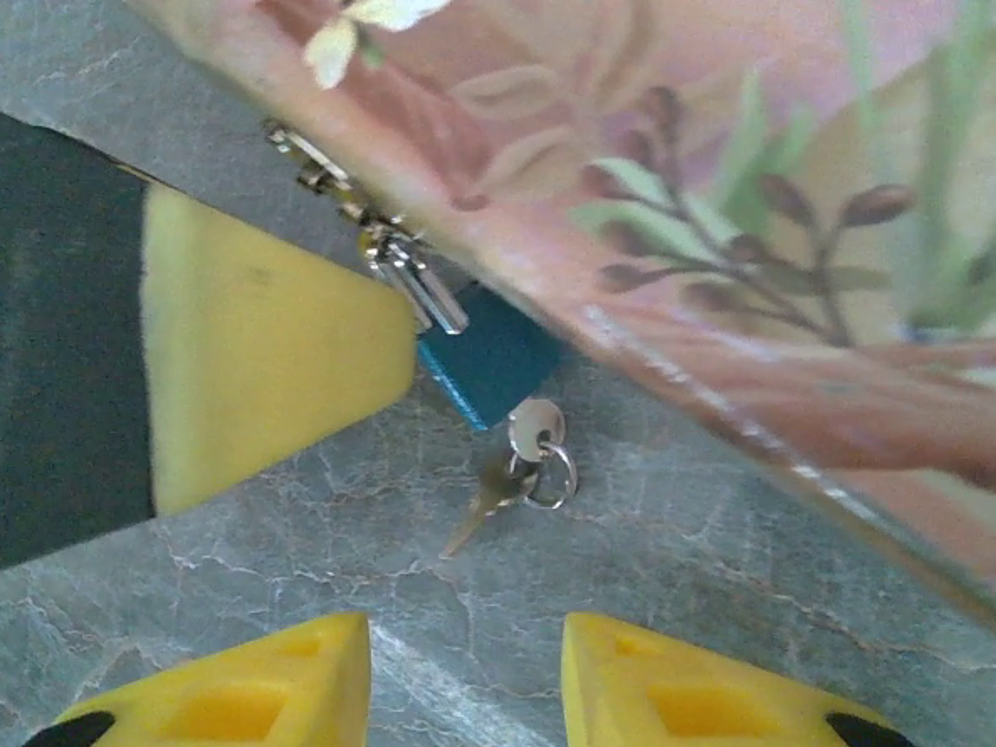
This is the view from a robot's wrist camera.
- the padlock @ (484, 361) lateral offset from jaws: 4 millimetres right
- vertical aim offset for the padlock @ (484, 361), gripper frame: 20 millimetres up
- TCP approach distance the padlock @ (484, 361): 55 millimetres
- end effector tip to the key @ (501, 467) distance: 65 millimetres
